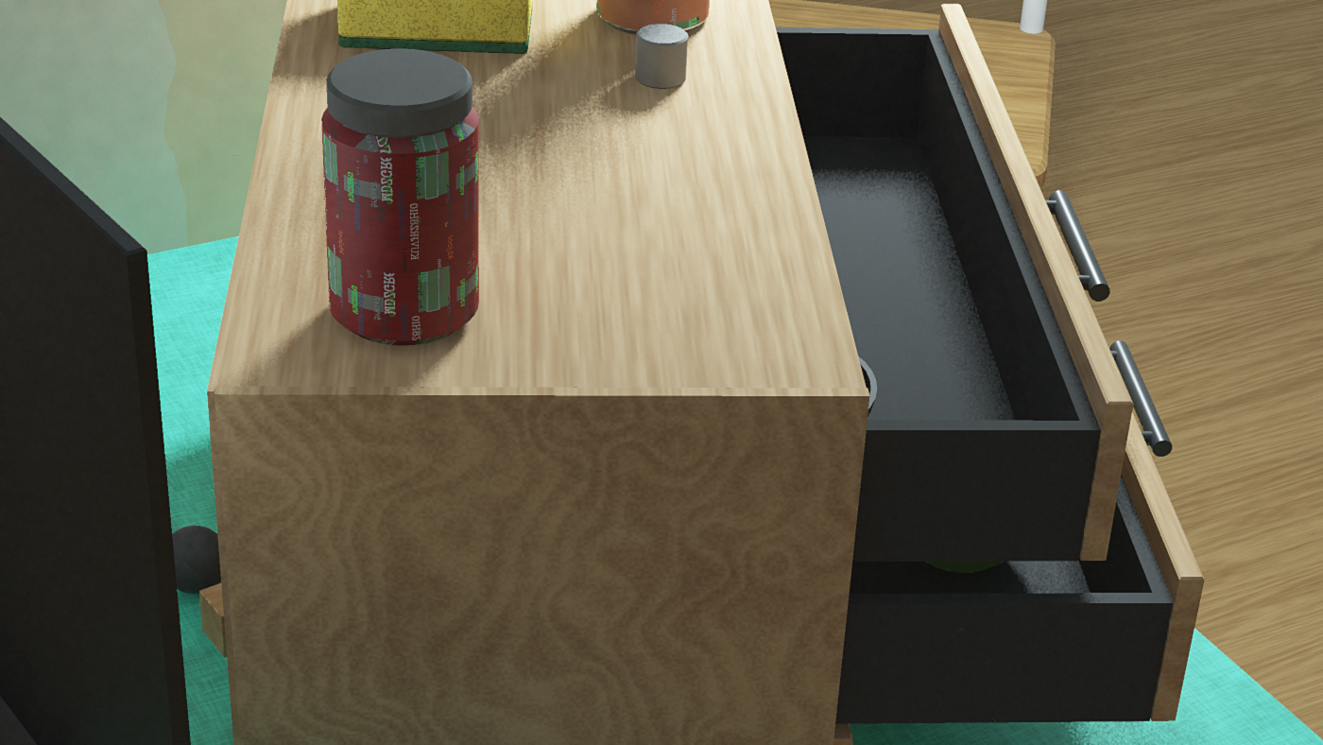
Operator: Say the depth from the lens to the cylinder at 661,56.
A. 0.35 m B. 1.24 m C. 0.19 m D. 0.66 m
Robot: B.
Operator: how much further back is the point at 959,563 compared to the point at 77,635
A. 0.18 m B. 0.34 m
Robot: A.
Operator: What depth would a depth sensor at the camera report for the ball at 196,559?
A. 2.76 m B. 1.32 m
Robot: B.
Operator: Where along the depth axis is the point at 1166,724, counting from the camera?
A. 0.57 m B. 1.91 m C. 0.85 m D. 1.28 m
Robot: D.
